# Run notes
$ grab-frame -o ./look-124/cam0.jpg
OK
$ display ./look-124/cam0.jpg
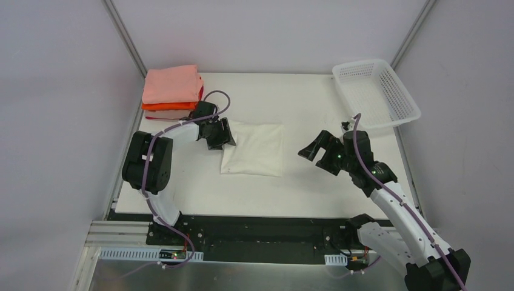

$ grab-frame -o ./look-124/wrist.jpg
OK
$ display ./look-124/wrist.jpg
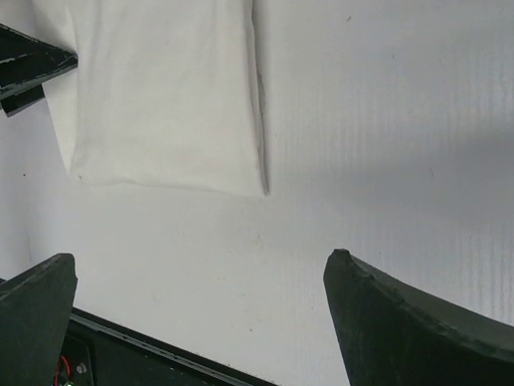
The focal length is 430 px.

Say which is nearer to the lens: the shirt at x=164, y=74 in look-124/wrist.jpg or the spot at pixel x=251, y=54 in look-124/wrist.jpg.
spot at pixel x=251, y=54 in look-124/wrist.jpg

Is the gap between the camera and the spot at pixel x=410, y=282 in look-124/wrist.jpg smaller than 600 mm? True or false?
True.

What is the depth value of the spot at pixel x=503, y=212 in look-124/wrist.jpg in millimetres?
236

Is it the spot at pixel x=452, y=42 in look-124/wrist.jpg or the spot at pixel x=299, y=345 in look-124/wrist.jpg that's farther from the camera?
spot at pixel x=299, y=345 in look-124/wrist.jpg

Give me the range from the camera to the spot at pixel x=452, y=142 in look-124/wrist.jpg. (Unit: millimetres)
244

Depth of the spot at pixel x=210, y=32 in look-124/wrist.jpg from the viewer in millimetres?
323

